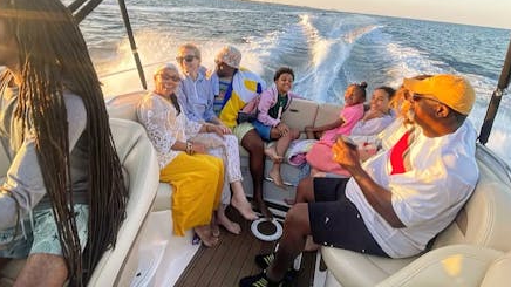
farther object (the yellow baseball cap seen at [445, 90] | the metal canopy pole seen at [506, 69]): The metal canopy pole
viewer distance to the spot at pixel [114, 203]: 1.35 metres
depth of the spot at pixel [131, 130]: 1.66 metres
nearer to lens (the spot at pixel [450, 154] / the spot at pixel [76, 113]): The spot at pixel [76, 113]
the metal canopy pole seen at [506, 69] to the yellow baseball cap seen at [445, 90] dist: 0.53 metres
